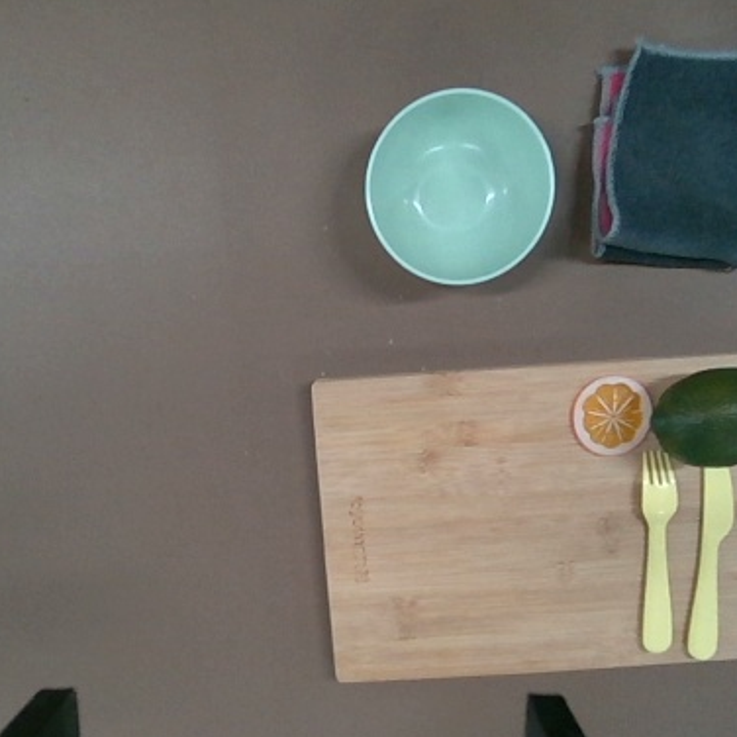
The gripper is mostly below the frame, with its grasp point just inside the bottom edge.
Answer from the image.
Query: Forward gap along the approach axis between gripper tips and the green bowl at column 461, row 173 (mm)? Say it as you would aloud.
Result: three hundred seventy-four millimetres
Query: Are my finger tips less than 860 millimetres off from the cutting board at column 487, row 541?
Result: yep
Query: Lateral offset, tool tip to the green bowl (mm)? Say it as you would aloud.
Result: eighty-three millimetres to the right
